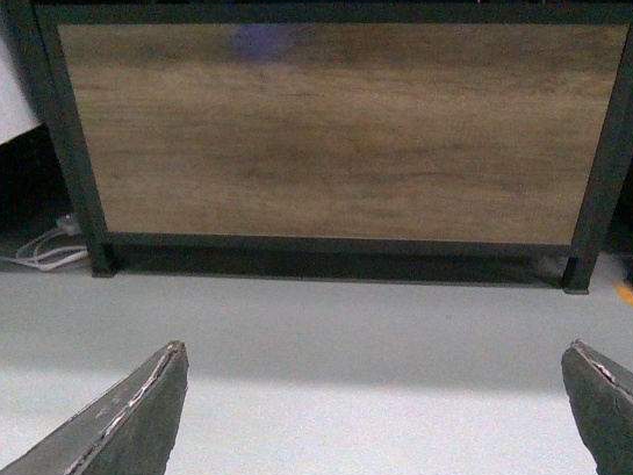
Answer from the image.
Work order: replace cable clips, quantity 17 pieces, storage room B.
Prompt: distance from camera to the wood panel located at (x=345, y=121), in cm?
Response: Approximately 86.1 cm.

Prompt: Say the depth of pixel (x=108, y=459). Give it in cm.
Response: Approximately 7.1 cm.

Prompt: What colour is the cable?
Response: White.

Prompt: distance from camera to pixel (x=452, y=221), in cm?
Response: Approximately 94.1 cm.

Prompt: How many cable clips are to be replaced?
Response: 17 pieces.

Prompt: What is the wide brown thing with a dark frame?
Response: It is a wood-grain panel, apparently part of a piece of furniture.

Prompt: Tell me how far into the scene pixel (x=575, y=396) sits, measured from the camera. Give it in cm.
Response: Approximately 9.2 cm.

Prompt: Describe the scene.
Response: A low view across a pale, smooth floor shows a wood-grain panel held in a dark frame with short legs. A white cable lies on the floor to the left, and a small orange patch shows at the right edge. Two dark, ridged gripper fingers reach in from the lower corners.

